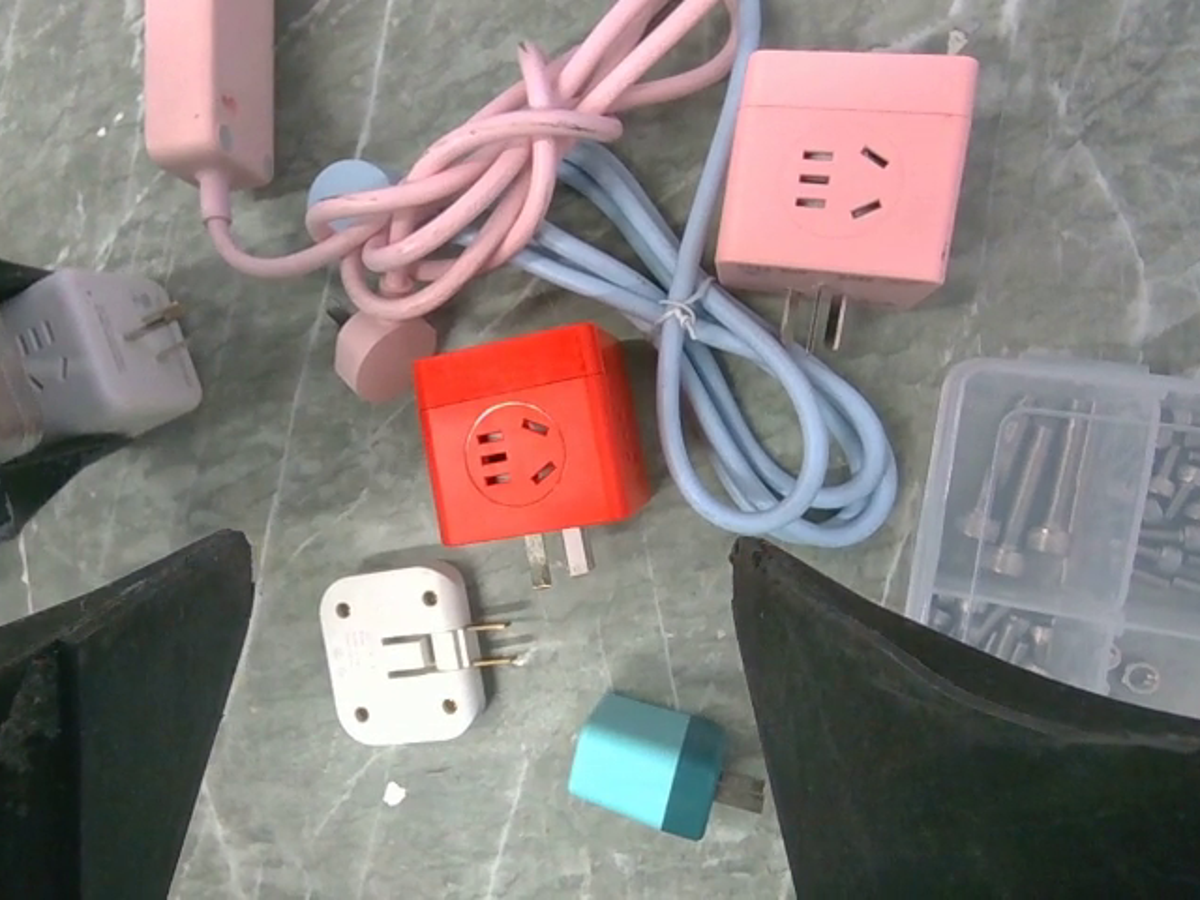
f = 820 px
The blue plug cube at pixel column 651, row 750 and the white adapter at pixel column 407, row 657 differ in depth, and the closer of them is the blue plug cube.
The true width of the blue plug cube at pixel column 651, row 750 is 2 inches.
